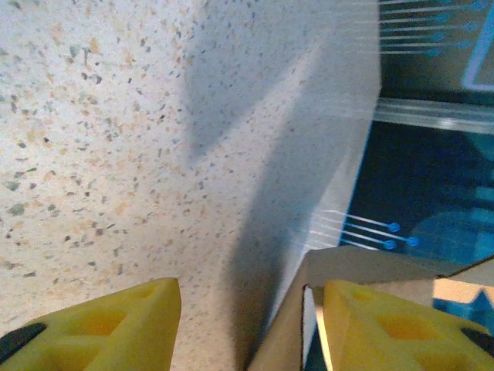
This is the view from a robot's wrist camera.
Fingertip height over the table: 5.8 centimetres
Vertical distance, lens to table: 9.2 centimetres
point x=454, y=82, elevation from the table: 12.8 centimetres
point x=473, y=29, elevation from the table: 12.8 centimetres
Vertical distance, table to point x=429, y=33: 7.3 centimetres
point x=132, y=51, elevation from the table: 0.0 centimetres
